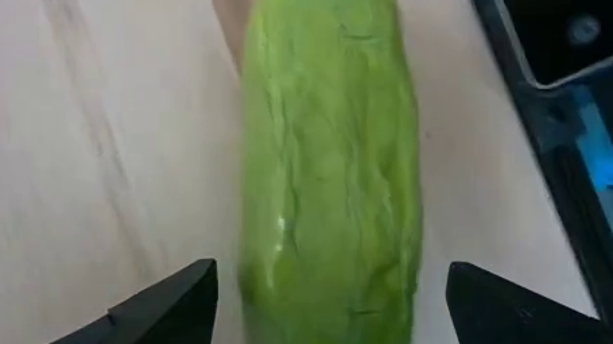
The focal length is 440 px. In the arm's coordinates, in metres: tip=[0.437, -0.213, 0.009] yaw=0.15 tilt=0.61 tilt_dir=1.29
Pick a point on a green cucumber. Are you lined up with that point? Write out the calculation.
Green cucumber: at (333, 189)
Going straight down, the gripper lands at: (342, 283)
Gap right in the picture: about -0.010 m
Gap up in the picture: about 0.018 m
Picture right, in the arm's axes = (cos(yaw), sin(yaw)) = (cos(0.15), sin(0.15)) = (0.989, 0.149)
Picture up, in the arm's axes = (-sin(yaw), cos(yaw)) = (-0.149, 0.989)
Move = gap right * picture right + gap up * picture up = -0.010 * (0.989, 0.149) + 0.018 * (-0.149, 0.989) = (-0.013, 0.016) m
New position = tip + move = (0.437, -0.213) + (-0.013, 0.016) = (0.424, -0.197) m
Length of the move = sqrt((-0.013)^2 + 0.016^2) = 0.021 m
Lined up (within 0.02 m)? 0.021 >= 0.02, so no
